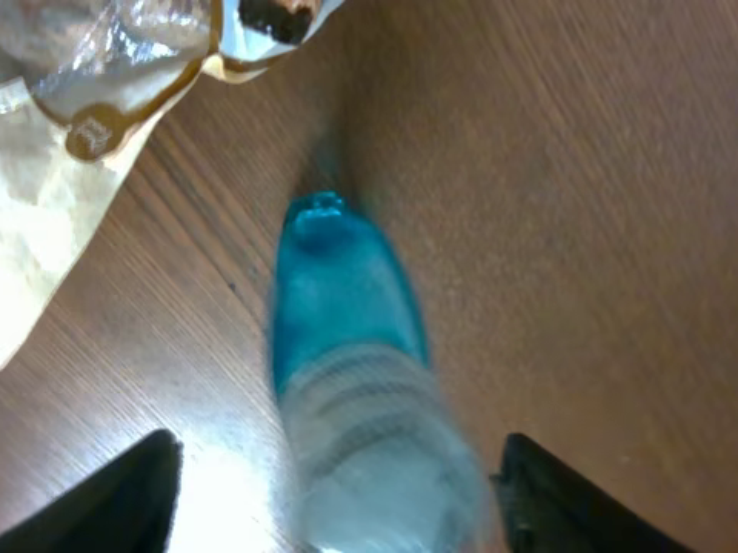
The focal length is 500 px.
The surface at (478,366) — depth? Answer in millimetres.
273 mm
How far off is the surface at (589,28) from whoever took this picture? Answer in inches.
9.4 in
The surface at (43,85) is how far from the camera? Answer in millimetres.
178 mm
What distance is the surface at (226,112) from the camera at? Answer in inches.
8.5 in
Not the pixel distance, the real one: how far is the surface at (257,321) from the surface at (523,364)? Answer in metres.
0.146 m
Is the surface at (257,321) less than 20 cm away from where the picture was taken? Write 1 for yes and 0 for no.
0
